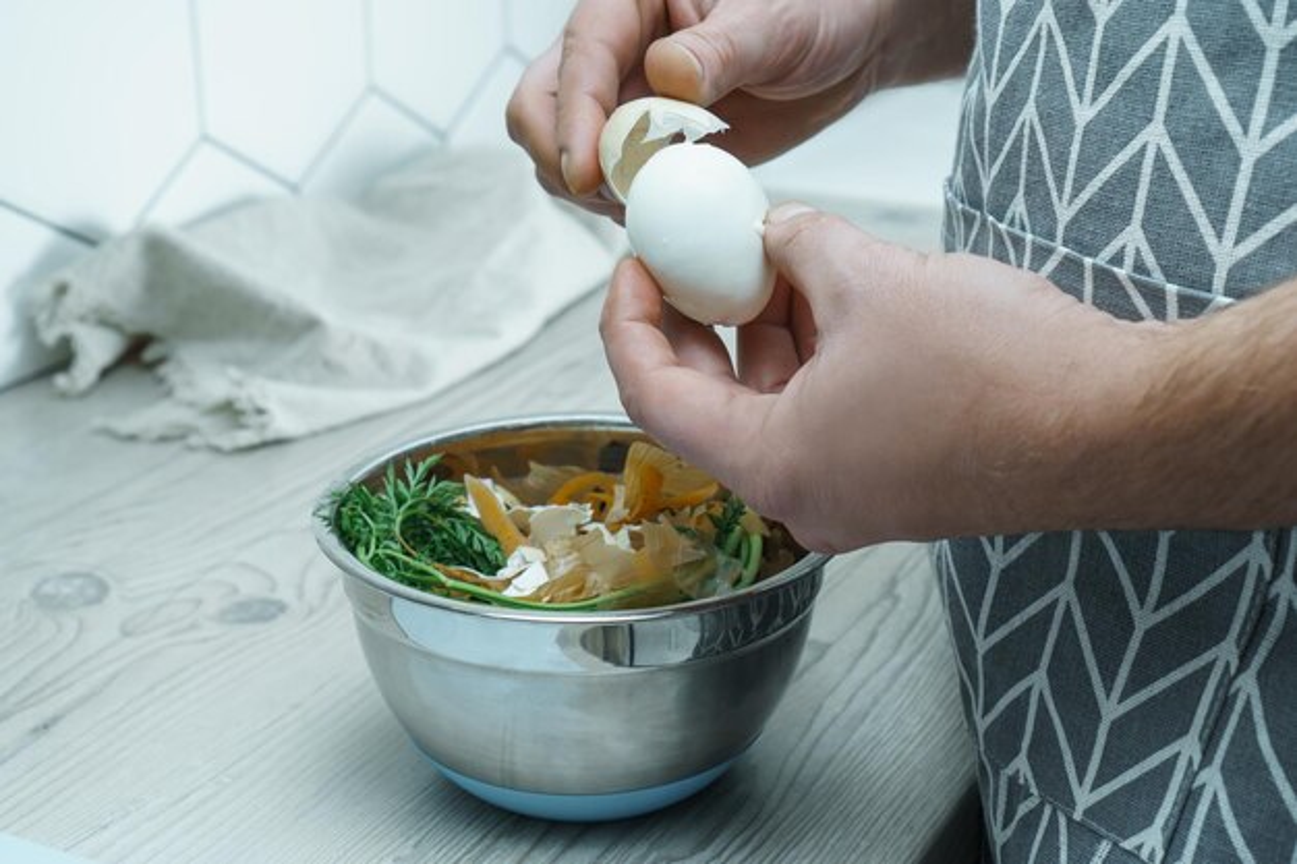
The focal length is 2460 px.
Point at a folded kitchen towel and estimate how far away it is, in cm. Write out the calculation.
Pixel: (324, 301)
Opposite edges: (42, 338), (618, 235)
Size in pixels = √((618 − 42)² + (338 − 235)²) = 585 px
True size ≈ 32.1 cm
Distance = focal length × true size / size in pixels = 2460 × 32.1 / 585 = 135.0 cm
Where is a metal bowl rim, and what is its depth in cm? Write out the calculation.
Pixel: (506, 612)
Opposite edges: (320, 500), (821, 566)
Size in pixels = √((821 − 320)² + (566 − 500)²) = 505 px
True size ≈ 17.5 cm
Distance = focal length × true size / size in pixels = 2460 × 17.5 / 505 = 85.2 cm
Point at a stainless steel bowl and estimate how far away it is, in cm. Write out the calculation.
Pixel: (574, 666)
Opposite edges: (326, 554), (765, 720)
Size in pixels = √((765 − 326)² + (720 − 554)²) = 469 px
True size ≈ 16.1 cm
Distance = focal length × true size / size in pixels = 2460 × 16.1 / 469 = 84.4 cm
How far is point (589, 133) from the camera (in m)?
0.932
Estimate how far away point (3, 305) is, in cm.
127.9
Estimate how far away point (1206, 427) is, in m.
0.721
